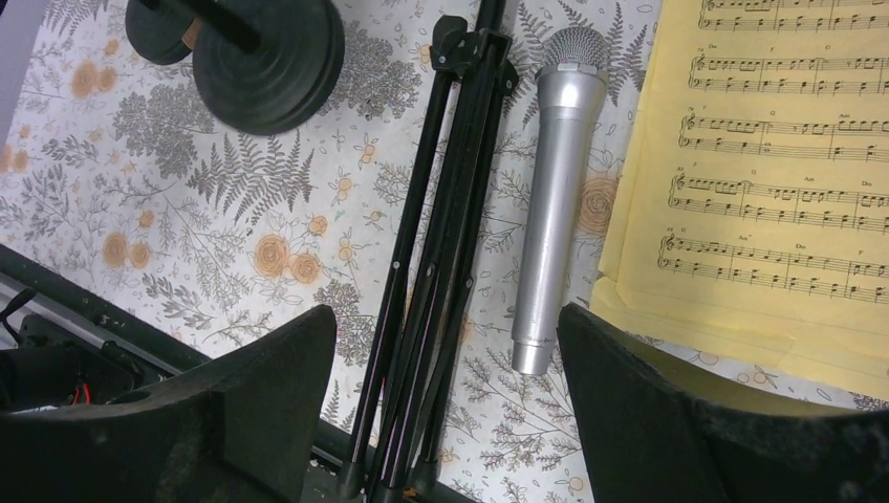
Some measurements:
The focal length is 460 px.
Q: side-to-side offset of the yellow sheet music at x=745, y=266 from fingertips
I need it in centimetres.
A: right by 18.9
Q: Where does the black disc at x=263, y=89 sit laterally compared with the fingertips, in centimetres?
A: left by 12.5
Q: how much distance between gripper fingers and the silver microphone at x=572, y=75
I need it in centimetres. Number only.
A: 21.0
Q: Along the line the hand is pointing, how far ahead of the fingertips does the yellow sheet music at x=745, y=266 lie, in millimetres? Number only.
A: 96
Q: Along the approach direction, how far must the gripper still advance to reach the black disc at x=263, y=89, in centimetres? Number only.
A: 20.1
